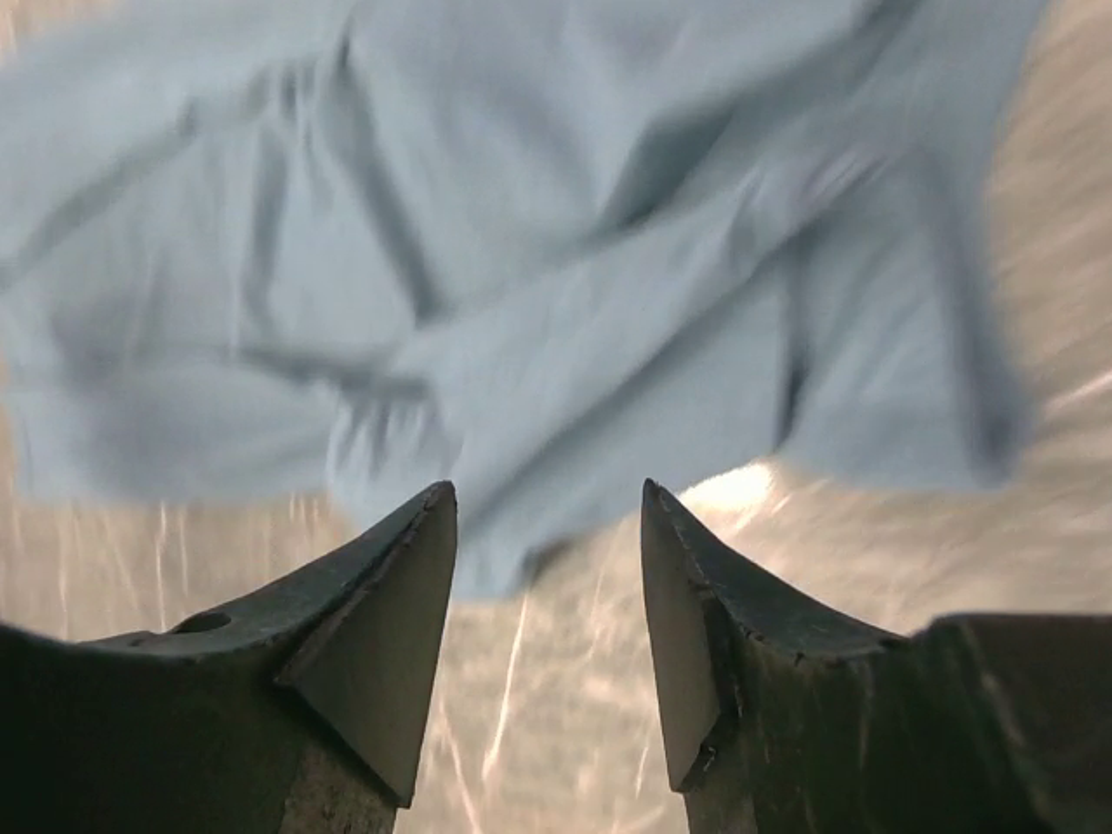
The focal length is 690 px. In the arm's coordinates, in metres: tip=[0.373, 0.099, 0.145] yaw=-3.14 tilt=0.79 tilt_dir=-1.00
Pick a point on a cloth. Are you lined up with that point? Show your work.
Cloth: at (542, 252)
Going straight down, the gripper lands at: (724, 394)
Offset right in the picture ~ -0.079 m
Offset up in the picture ~ 0.052 m
Picture right, in the arm's axes = (cos(yaw), sin(yaw)) = (cos(-3.14), sin(-3.14)) = (-1.000, -0.002)
Picture up, in the arm's axes = (-sin(yaw), cos(yaw)) = (0.002, -1.000)
Move = offset right * picture right + offset up * picture up = -0.079 * (-1.000, -0.002) + 0.052 * (0.002, -1.000) = (0.079, -0.052) m
Target = tip + move = (0.373, 0.099) + (0.079, -0.052) = (0.452, 0.047) m
Distance to move = sqrt(0.079**2 + (-0.052)**2) = 0.095 m
Lined up (within 0.02 m)? 0.095 >= 0.02, so no
